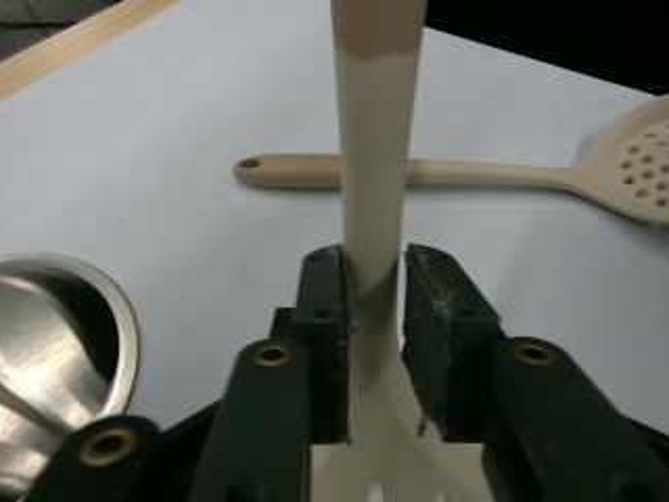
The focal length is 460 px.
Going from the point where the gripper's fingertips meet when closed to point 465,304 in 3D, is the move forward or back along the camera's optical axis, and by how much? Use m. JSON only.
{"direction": "back", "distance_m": 0.034}

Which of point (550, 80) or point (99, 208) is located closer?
point (99, 208)

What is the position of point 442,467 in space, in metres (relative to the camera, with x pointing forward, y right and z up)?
(0.125, 0.030, -0.060)

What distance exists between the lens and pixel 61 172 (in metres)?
0.301

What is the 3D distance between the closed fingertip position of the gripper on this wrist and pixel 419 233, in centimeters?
16.9

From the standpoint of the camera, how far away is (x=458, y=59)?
1.299 ft

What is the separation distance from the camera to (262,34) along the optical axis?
413 mm

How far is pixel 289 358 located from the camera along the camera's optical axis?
70 millimetres

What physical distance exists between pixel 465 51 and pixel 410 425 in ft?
1.221

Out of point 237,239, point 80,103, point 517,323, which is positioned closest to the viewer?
point 517,323

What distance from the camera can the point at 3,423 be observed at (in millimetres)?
198

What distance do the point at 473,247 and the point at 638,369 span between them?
0.341 feet

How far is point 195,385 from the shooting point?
0.713 feet

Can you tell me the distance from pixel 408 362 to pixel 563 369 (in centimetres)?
3.3

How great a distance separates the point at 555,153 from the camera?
322mm

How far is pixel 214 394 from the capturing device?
0.215 m

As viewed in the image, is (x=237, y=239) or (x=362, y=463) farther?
(x=237, y=239)

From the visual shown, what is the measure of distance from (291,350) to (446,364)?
26 mm

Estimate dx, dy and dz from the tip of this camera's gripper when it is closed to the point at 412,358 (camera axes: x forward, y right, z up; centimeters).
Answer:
(-2.2, 0.5, -1.4)

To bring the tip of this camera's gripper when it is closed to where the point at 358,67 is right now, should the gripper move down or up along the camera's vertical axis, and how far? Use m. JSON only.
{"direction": "up", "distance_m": 0.038}

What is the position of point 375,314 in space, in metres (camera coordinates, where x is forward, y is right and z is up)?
(0.114, 0.010, -0.016)

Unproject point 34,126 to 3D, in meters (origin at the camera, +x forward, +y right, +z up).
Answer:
(0.328, -0.217, 0.090)

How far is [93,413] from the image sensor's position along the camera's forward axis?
0.670 feet

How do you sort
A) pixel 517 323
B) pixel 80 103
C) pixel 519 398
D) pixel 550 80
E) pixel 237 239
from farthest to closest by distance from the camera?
pixel 550 80 > pixel 80 103 > pixel 237 239 > pixel 517 323 > pixel 519 398

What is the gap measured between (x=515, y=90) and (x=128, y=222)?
31.0cm

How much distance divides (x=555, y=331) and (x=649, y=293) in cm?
6.6

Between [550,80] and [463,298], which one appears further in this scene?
[550,80]
